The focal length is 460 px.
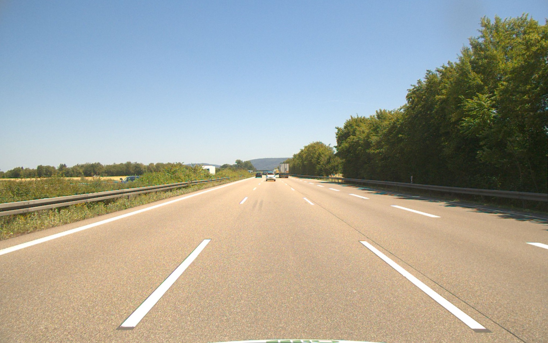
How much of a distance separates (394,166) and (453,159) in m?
16.4

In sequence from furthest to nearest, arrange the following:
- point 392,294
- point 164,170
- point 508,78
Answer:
point 164,170, point 508,78, point 392,294

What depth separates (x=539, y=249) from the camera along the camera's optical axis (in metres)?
9.49

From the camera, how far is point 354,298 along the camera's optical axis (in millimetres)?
5666

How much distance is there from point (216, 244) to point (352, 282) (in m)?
4.11

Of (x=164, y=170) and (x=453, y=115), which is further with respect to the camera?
(x=164, y=170)

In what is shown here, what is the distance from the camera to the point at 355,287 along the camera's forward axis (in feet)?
20.5

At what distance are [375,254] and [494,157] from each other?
20.6 meters

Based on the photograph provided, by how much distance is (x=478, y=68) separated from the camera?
28320 millimetres

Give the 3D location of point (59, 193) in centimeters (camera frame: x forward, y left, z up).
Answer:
(1487, 708, -77)

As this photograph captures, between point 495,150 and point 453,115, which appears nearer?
point 495,150

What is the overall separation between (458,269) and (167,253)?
5.15 metres

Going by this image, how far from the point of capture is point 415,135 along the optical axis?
38.0 m

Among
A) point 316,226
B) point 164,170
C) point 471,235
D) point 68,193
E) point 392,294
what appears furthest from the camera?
point 164,170

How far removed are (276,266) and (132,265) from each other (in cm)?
236

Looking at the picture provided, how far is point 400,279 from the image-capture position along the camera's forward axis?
6668mm

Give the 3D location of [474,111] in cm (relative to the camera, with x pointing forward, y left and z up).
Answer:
(2508, -1067, 294)

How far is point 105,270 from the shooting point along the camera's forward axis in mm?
7227

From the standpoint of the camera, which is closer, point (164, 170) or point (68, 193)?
point (68, 193)

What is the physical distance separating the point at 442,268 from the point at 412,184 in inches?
1181

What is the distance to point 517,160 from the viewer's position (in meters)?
25.0

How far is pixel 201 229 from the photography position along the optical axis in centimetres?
1228

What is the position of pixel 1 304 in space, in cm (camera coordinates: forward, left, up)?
(529, 317, -149)
